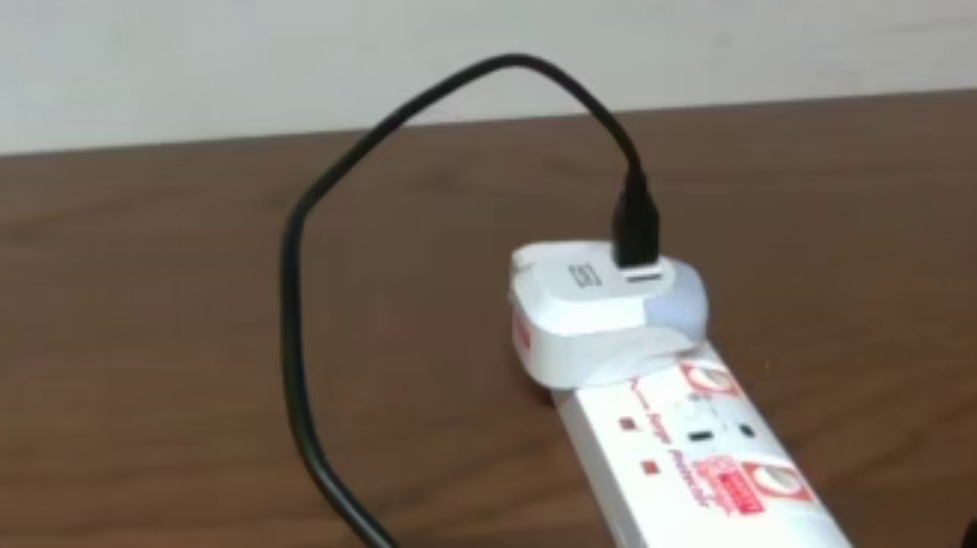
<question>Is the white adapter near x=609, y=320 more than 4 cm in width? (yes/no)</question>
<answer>Yes.</answer>
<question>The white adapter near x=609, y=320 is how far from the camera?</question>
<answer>About 13.5 in.</answer>
